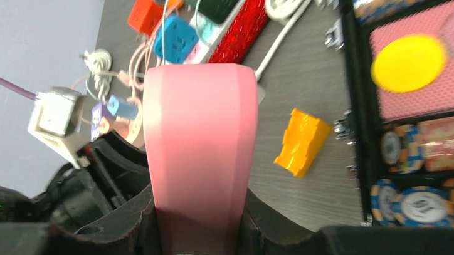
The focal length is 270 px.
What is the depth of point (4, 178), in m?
0.710
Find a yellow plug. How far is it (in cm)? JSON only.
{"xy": [306, 133], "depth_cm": 28.3}
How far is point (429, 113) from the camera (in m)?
0.218
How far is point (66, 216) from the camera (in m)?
0.266
